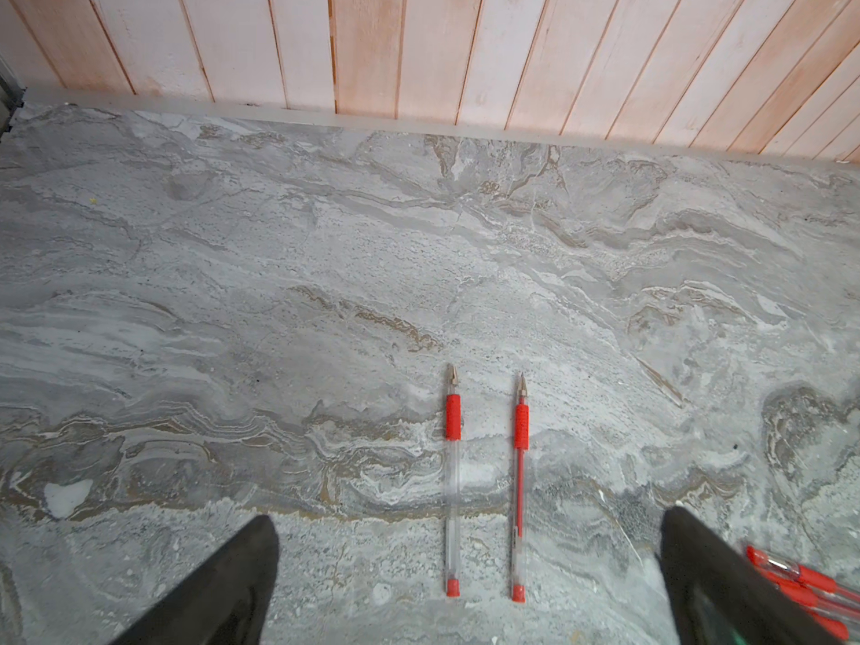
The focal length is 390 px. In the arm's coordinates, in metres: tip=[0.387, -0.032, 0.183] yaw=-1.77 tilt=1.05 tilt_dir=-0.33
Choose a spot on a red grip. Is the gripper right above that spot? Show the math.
Red grip: pixel (454, 397)
Spot straight below the gripper: (409, 554)
Gap right in the picture ≈ 0.023 m
Gap up in the picture ≈ 0.088 m
Picture right, in the arm's axes = (cos(yaw), sin(yaw)) = (cos(-1.77), sin(-1.77)) = (-0.198, -0.980)
Picture up, in the arm's axes = (-sin(yaw), cos(yaw)) = (0.980, -0.198)
Move = gap right × picture right + gap up × picture up = 0.023 × (-0.198, -0.980) + 0.088 × (0.980, -0.198) = (0.082, -0.040) m
Goal = tip + move = (0.387, -0.032) + (0.082, -0.040) = (0.469, -0.072) m
Length of the move = √(0.082² + (-0.040)²) = 0.091 m
Lined up (within 0.02 m)? 0.091 ≥ 0.02, so no
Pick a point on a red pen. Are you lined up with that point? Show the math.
Red pen: pixel (824, 583)
Spot straight below the gripper: (409, 554)
Gap right in the picture ≈ 0.295 m
Gap up in the picture ≈ -0.017 m
Picture right, in the arm's axes = (cos(yaw), sin(yaw)) = (cos(-1.77), sin(-1.77)) = (-0.198, -0.980)
Picture up, in the arm's axes = (-sin(yaw), cos(yaw)) = (0.980, -0.198)
Move = gap right × picture right + gap up × picture up = 0.295 × (-0.198, -0.980) + (-0.017) × (0.980, -0.198) = (-0.075, -0.286) m
Goal = tip + move = (0.387, -0.032) + (-0.075, -0.286) = (0.312, -0.318) m
Length of the move = √((-0.075)² + (-0.286)²) = 0.296 m
Lined up (within 0.02 m)? 0.296 ≥ 0.02, so no
